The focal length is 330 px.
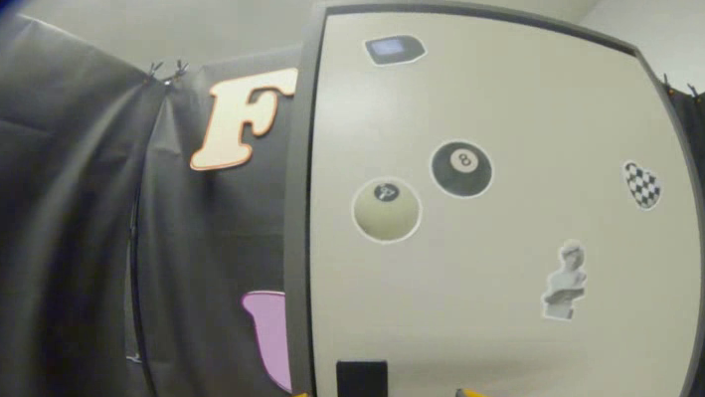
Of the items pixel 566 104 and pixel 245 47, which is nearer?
pixel 566 104

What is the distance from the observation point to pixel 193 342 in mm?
637

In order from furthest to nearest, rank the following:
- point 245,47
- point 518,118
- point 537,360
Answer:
point 245,47 > point 518,118 > point 537,360

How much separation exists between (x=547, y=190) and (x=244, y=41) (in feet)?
3.504

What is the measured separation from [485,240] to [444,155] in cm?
7.3

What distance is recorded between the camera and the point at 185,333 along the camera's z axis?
64.5 cm

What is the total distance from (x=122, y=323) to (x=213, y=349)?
273mm

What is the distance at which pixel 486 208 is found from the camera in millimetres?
207

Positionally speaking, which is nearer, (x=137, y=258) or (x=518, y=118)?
(x=518, y=118)

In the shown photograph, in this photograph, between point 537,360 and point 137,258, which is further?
point 137,258

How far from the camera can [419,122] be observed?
0.763 feet

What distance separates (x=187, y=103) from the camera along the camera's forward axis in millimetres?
850

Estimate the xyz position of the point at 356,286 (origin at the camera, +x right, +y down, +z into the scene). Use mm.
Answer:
(2, 62, 197)

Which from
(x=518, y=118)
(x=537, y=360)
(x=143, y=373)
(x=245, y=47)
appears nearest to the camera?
(x=537, y=360)

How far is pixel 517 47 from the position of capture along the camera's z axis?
0.814ft

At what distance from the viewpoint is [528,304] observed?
184 millimetres

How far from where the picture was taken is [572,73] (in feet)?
0.767

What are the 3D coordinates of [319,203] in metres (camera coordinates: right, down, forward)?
(-0.022, 0.003, 0.218)

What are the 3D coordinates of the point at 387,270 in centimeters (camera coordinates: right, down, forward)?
(2.2, 5.1, 19.9)

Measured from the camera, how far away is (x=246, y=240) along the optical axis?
27.78 inches

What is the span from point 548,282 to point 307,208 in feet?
0.580

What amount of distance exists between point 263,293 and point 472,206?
574 mm
